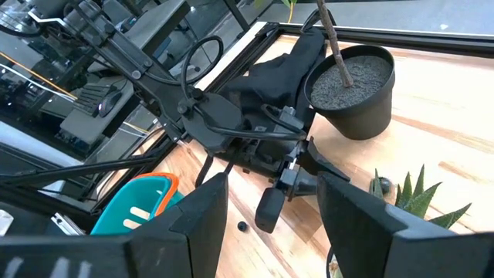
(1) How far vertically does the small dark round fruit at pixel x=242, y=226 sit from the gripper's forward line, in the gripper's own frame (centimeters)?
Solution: down by 22.3
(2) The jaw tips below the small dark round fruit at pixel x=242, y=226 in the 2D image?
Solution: no
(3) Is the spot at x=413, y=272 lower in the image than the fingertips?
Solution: yes
